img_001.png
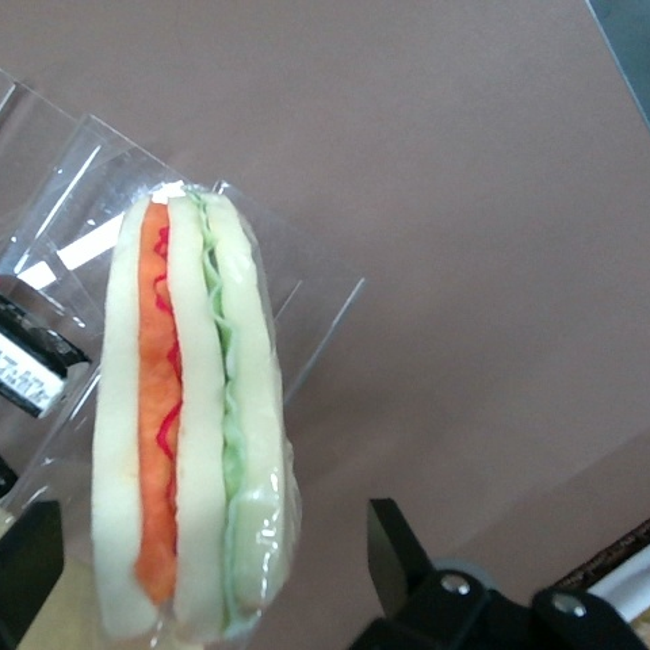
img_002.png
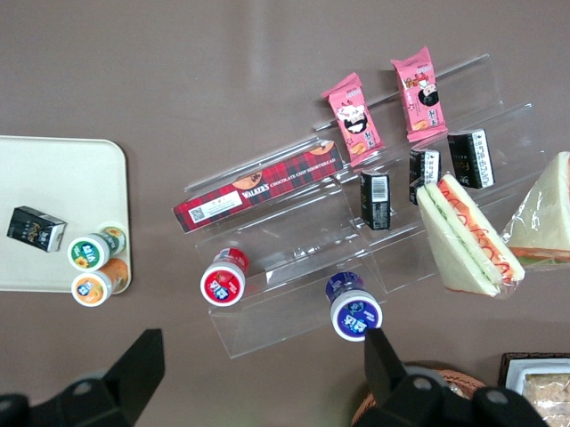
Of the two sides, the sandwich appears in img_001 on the left.
